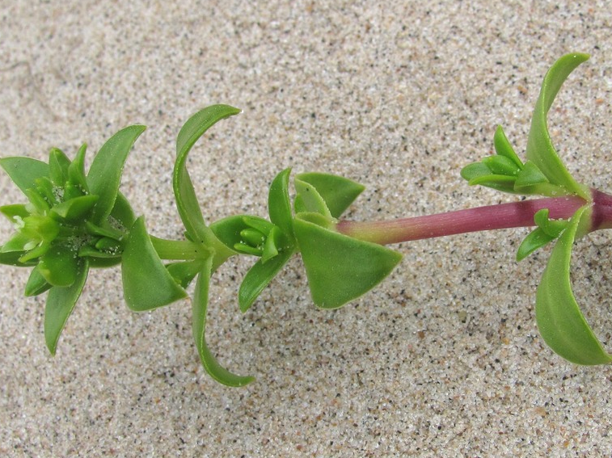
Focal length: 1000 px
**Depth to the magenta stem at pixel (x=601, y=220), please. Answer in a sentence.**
Looking through the camera, the magenta stem at pixel (x=601, y=220) is about 10.1 cm away.

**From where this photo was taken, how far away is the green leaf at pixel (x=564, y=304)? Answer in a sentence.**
The depth of the green leaf at pixel (x=564, y=304) is 9.3 cm.

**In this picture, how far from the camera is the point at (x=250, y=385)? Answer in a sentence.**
The distance from the camera to the point at (x=250, y=385) is 11.1 cm.

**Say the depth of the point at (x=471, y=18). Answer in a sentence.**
Looking through the camera, the point at (x=471, y=18) is about 11.9 cm away.

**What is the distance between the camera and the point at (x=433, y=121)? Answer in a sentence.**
In this image, the depth of the point at (x=433, y=121) is roughly 11.6 cm.

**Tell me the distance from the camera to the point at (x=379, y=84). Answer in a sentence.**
The camera is separated from the point at (x=379, y=84) by 11.8 cm.

